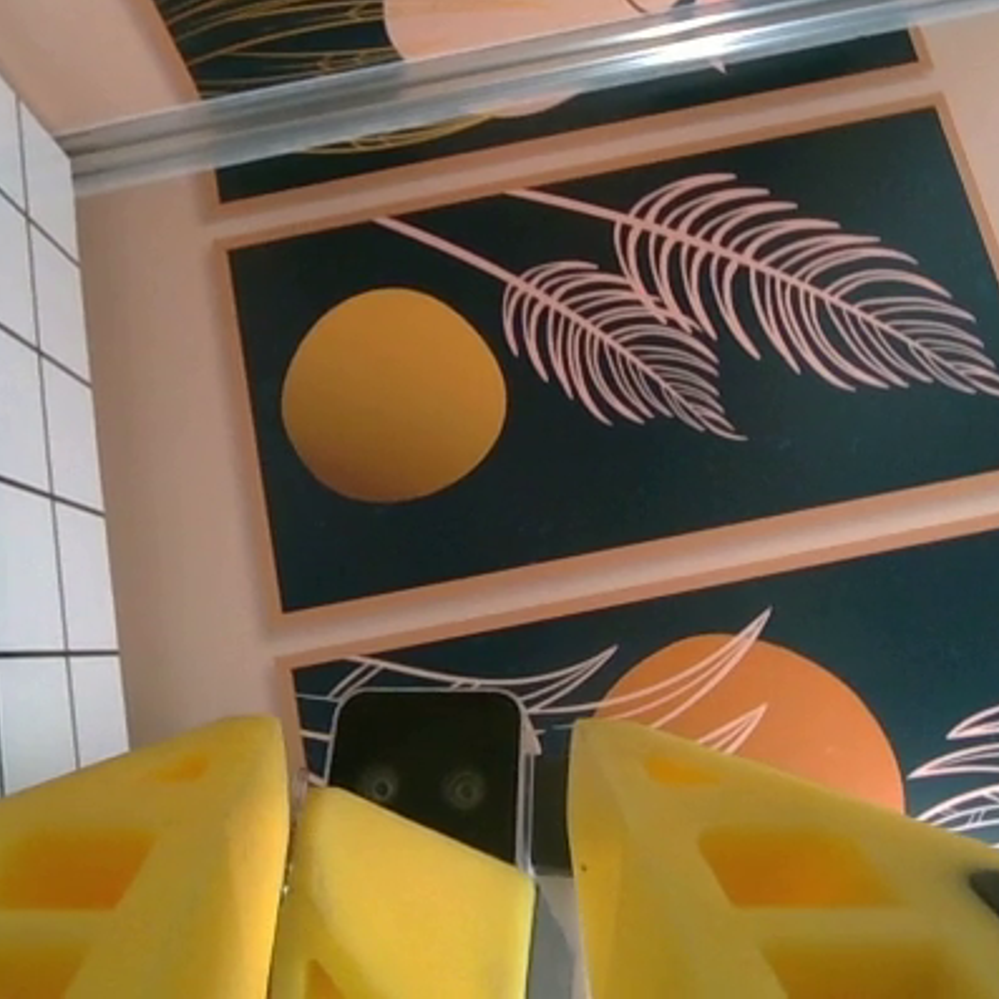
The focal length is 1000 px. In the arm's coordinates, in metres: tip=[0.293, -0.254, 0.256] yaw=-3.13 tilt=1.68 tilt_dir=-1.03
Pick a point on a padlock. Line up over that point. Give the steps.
Padlock: pixel (431, 758)
Going straight down, the gripper lands: left of the image
Error right in the image: about 0.030 m
Error up in the image: about 0.112 m
Image right, in the arm's axes = (cos(yaw), sin(yaw)) = (cos(-3.13), sin(-3.13)) = (-1.000, -0.012)
Image up, in the arm's axes = (-sin(yaw), cos(yaw)) = (0.012, -1.000)
Move = error right * image right + error up * image up = 0.030 * (-1.000, -0.012) + 0.112 * (0.012, -1.000) = (-0.029, -0.112) m
New position = tip + move = (0.293, -0.254) + (-0.029, -0.112) = (0.264, -0.366) m
Distance to move = sqrt((-0.029)^2 + (-0.112)^2) = 0.116 m
Lined up before the move (within 0.02 m)? 0.116 >= 0.02, so no
